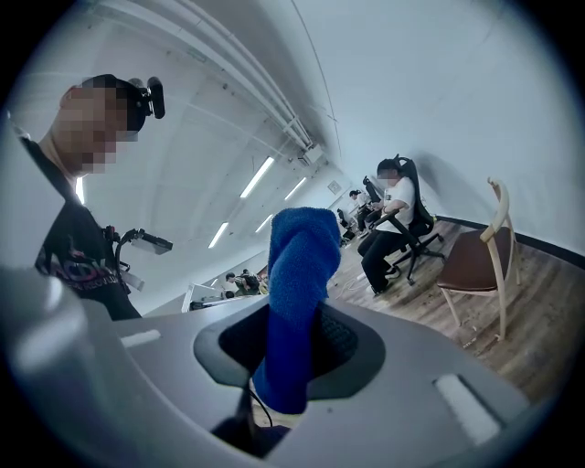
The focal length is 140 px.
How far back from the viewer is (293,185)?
5.31 meters

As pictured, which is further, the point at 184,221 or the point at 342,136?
the point at 184,221

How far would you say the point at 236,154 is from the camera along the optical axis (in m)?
2.97

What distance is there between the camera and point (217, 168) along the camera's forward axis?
2.92 metres

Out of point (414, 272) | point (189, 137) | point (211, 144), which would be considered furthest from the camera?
point (211, 144)

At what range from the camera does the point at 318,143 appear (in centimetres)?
378.2

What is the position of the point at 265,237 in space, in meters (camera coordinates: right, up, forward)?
(-1.103, -0.234, 5.690)

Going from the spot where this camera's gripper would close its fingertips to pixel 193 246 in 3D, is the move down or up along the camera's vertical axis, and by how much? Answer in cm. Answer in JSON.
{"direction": "down", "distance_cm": 47.8}

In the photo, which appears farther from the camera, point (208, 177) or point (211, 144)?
point (208, 177)

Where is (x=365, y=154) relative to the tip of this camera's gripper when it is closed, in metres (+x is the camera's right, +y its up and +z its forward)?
(1.294, 1.405, 1.992)

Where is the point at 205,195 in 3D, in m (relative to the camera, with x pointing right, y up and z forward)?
(-2.311, 0.970, 3.282)

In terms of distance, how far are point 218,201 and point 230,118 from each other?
235.0 cm

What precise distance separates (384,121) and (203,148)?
3.09m

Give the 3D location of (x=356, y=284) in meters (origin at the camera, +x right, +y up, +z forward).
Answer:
(0.994, -0.816, 1.938)

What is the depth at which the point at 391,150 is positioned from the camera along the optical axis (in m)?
1.31

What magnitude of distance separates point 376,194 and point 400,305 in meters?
2.54

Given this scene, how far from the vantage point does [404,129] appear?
0.85 meters

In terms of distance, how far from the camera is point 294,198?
5.56m

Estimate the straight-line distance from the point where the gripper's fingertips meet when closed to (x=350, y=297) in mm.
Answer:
2073

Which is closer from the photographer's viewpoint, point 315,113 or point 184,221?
point 315,113

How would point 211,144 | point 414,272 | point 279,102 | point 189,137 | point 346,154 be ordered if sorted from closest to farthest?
point 414,272 → point 279,102 → point 189,137 → point 211,144 → point 346,154

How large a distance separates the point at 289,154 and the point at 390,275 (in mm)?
4111

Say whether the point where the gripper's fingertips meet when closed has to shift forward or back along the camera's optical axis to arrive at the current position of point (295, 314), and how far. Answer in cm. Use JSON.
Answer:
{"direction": "back", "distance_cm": 2.8}

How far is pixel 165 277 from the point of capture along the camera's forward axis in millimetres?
3338

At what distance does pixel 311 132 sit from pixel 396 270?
3.89 metres

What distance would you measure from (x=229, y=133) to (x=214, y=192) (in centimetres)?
162.4

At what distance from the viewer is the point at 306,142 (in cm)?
306.7
